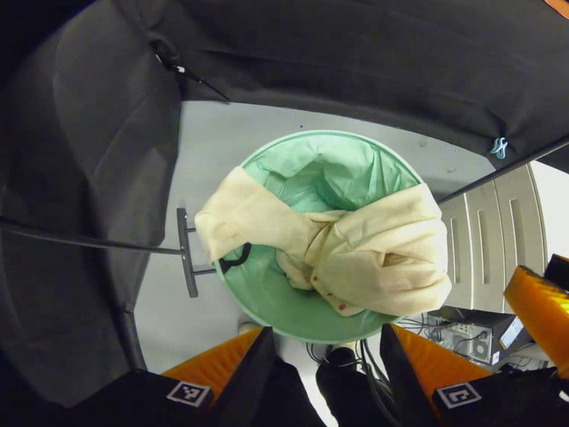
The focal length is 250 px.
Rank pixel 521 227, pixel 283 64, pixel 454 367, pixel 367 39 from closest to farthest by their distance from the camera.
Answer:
pixel 454 367, pixel 521 227, pixel 367 39, pixel 283 64

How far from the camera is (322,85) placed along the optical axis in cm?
79.4

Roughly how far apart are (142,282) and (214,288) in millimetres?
285

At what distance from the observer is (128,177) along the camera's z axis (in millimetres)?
661

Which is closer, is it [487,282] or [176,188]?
[487,282]

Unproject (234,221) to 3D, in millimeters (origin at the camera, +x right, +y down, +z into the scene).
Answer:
(-75, 12, 357)

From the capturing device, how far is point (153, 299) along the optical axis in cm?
72.7

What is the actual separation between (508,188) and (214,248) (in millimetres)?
603

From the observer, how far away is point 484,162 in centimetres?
89.1

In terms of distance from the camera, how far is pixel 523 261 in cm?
31.6

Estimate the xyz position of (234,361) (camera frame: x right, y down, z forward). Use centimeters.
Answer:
(-2.8, 7.9, 9.7)

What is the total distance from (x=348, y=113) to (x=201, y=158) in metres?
0.621

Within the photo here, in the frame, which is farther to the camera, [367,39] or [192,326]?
[192,326]

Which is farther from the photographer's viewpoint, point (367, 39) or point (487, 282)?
point (367, 39)

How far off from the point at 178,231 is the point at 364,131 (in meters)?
0.834

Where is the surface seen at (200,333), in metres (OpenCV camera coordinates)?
(-0.300, 0.441, 0.698)

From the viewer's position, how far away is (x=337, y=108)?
2.959 ft

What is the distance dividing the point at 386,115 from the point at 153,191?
0.969 m

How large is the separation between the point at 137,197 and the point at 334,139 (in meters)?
0.658

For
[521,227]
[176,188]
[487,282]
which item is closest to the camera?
[521,227]

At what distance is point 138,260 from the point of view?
0.729 meters

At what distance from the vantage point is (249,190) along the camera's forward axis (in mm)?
372

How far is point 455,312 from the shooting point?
0.573 metres
